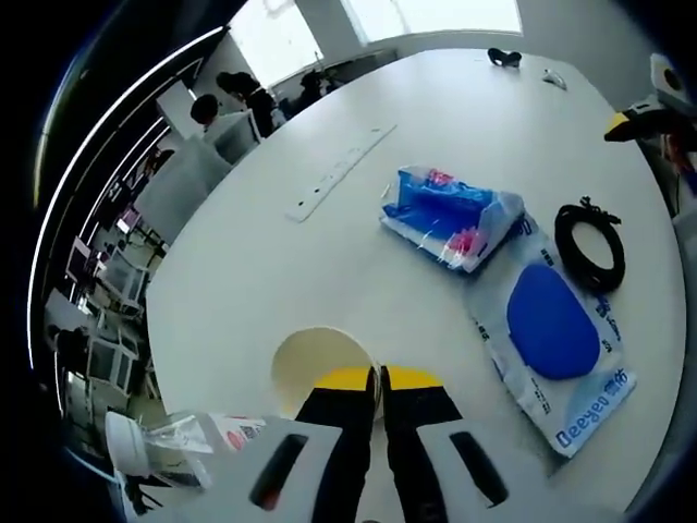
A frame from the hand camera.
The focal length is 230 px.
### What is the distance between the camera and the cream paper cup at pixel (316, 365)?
Roughly 120mm from the viewpoint.

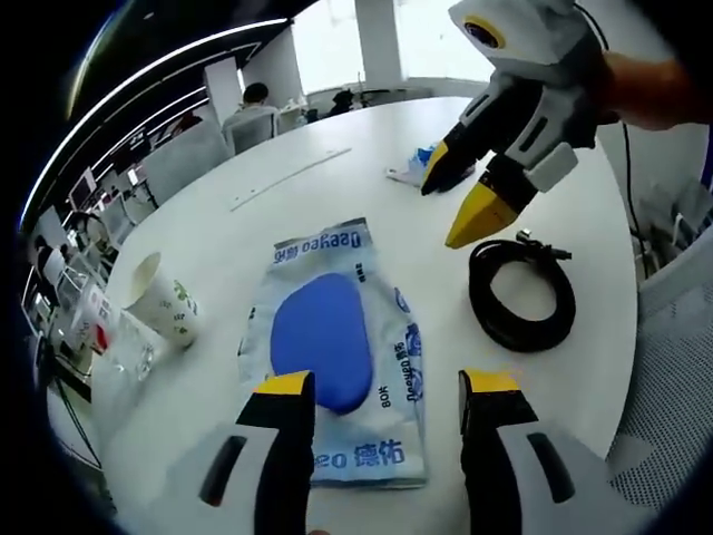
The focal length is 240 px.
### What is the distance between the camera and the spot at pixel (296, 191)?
Roughly 354mm from the viewpoint.

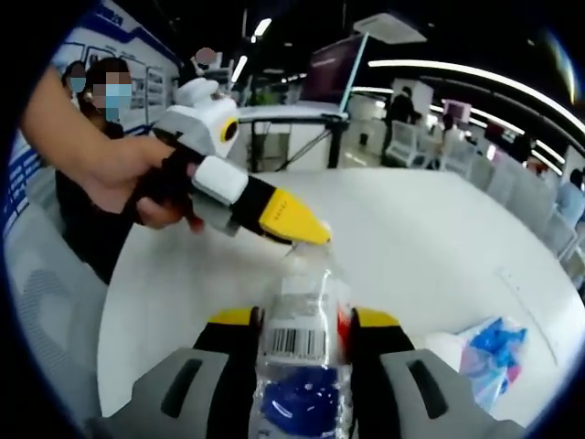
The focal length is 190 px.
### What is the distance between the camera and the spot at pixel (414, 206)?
Roughly 367mm from the viewpoint.

